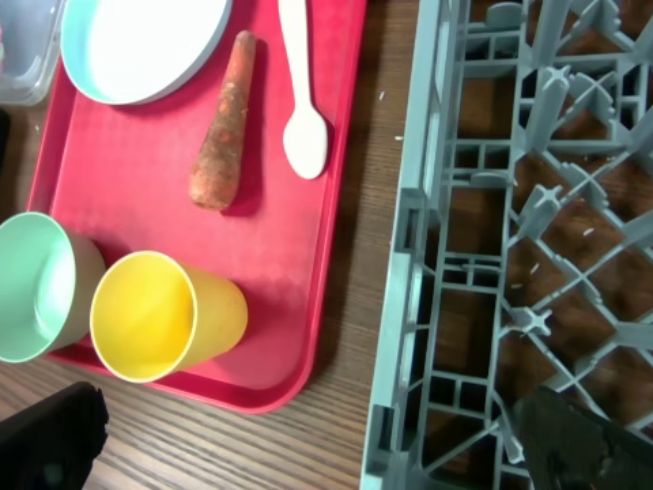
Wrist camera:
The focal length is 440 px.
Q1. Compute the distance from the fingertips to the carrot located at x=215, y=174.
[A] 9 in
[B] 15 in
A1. [A] 9 in

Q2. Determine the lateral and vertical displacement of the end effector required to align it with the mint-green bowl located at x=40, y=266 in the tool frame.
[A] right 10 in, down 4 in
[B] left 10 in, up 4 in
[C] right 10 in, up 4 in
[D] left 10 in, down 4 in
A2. [D] left 10 in, down 4 in

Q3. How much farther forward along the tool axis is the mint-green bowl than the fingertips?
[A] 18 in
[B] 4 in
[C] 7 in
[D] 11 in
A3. [D] 11 in

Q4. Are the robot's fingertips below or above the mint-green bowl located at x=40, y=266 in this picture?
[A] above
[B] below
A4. [B] below

